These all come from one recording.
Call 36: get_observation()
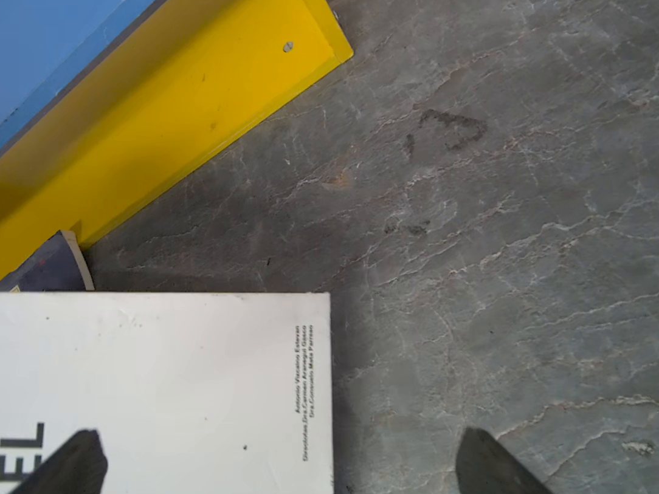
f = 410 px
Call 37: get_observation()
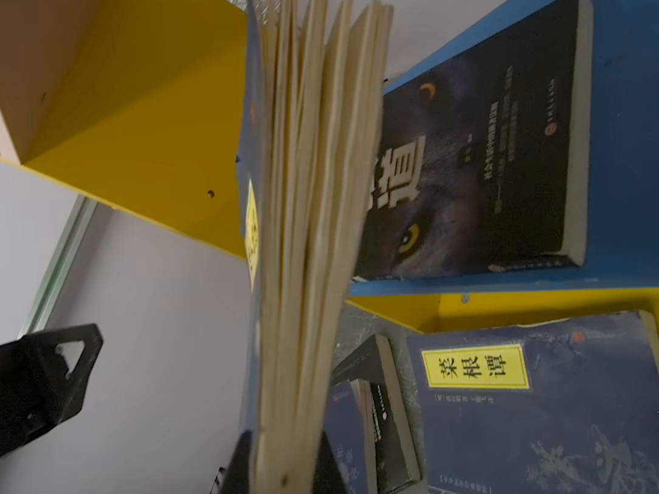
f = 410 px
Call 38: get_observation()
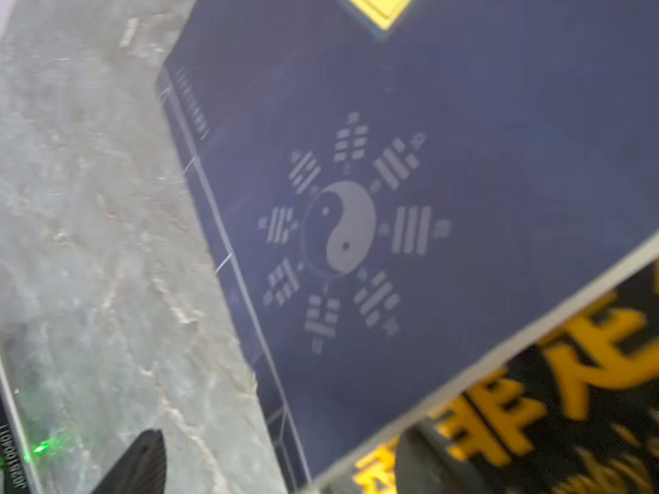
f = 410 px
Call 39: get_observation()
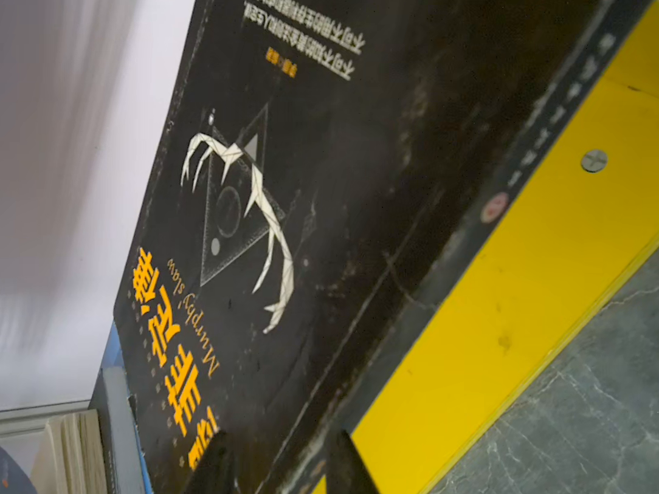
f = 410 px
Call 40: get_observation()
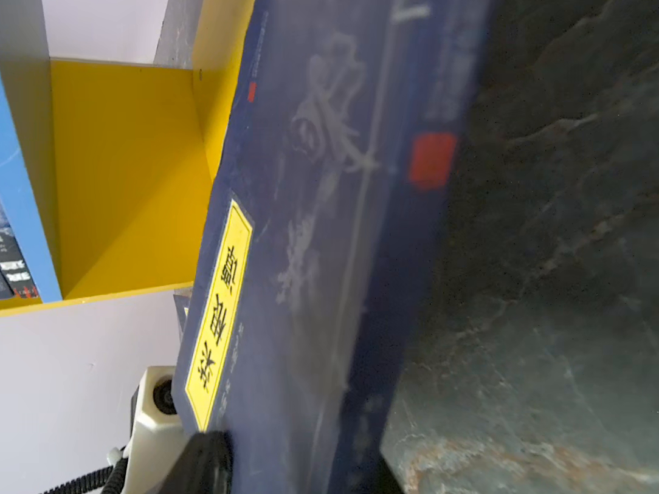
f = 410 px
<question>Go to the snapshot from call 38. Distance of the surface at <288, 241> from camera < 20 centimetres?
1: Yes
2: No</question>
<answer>1</answer>
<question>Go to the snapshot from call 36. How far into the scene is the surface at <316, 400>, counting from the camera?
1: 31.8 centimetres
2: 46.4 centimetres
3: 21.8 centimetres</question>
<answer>3</answer>
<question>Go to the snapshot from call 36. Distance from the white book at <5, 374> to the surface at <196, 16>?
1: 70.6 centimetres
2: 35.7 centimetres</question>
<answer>2</answer>
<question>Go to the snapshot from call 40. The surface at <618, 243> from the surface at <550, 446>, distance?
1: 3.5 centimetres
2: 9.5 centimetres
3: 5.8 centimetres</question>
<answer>3</answer>
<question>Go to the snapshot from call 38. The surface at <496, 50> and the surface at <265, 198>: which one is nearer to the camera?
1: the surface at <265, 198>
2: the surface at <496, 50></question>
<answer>2</answer>
